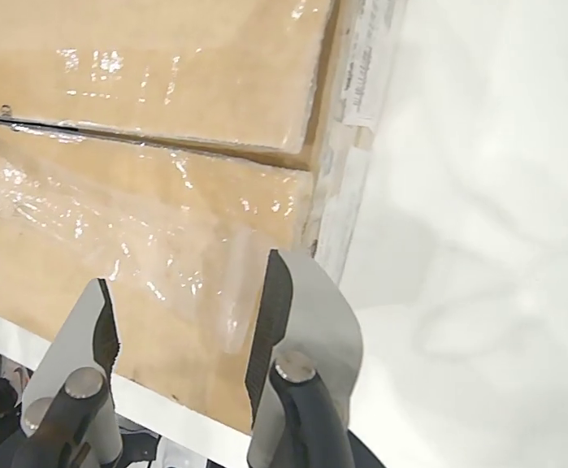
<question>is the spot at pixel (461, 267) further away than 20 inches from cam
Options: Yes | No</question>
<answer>No</answer>
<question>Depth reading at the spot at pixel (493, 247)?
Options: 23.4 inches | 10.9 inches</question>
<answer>10.9 inches</answer>
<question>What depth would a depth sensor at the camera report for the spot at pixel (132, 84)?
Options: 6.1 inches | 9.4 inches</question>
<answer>6.1 inches</answer>
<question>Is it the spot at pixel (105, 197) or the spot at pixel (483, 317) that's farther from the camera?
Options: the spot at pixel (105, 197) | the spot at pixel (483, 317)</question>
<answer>the spot at pixel (483, 317)</answer>
